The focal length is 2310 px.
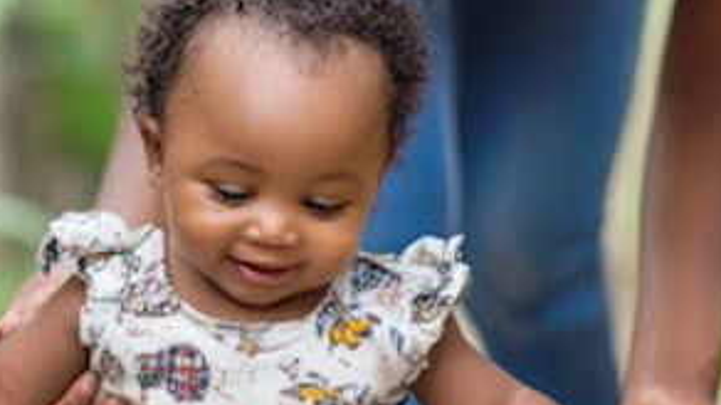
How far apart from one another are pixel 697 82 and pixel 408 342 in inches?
16.1

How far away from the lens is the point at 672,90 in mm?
2056

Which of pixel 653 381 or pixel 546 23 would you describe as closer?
pixel 653 381

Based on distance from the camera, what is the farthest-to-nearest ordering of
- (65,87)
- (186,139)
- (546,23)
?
(65,87) → (546,23) → (186,139)

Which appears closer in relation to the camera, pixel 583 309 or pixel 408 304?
pixel 408 304

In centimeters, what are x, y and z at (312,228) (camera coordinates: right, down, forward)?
(-4, 2, 172)

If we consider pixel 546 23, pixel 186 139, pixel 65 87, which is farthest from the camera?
pixel 65 87

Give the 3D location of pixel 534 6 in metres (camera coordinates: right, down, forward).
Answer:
(0.18, -0.20, 2.39)

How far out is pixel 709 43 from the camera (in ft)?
6.61

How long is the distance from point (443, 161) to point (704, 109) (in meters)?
0.29

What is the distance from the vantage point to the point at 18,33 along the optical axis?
737cm

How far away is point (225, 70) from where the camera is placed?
172cm

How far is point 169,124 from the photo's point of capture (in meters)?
1.76

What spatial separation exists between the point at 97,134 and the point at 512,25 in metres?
5.21

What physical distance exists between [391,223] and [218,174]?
488 mm

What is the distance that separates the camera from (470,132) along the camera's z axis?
8.21ft

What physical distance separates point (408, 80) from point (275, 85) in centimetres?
14

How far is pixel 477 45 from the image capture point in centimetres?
246

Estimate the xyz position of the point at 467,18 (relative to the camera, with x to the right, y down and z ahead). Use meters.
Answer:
(0.11, -0.19, 2.45)

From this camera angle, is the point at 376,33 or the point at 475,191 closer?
the point at 376,33

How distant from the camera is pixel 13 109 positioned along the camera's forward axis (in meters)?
7.30

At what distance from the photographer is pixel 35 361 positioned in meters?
1.83

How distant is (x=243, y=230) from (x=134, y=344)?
0.15 m
